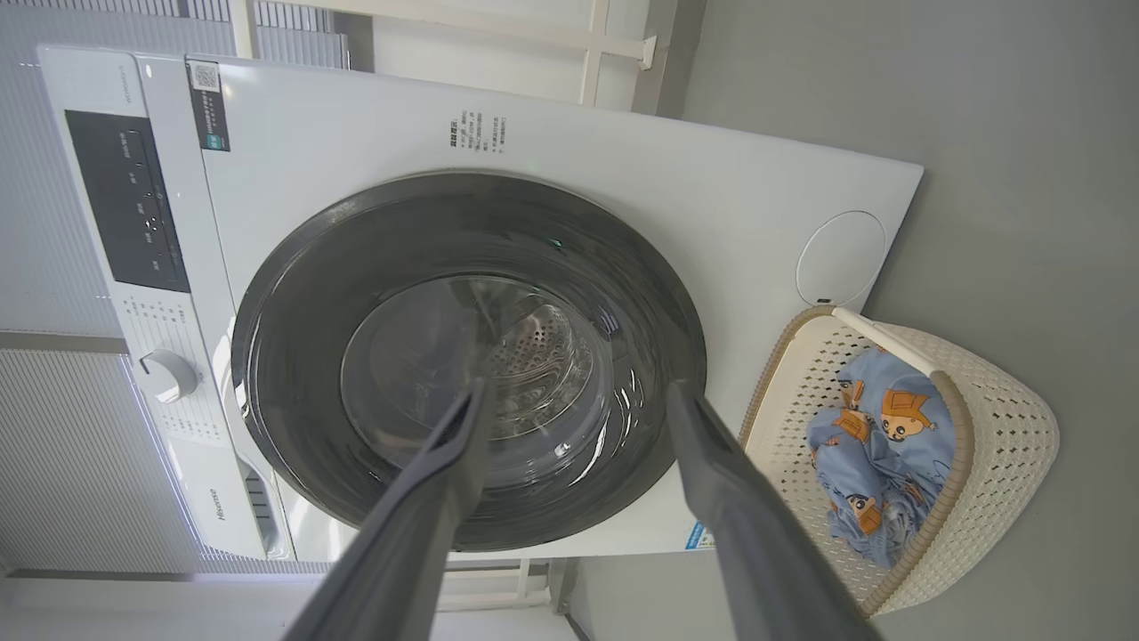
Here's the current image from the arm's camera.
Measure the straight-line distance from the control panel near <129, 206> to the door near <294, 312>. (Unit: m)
About 0.196 meters.
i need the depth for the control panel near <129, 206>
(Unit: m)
About 0.387 meters.
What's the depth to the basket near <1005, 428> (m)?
About 0.313 meters.
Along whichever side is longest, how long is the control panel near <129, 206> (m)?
About 0.155 meters.
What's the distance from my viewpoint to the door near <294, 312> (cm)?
About 37.8 centimeters.
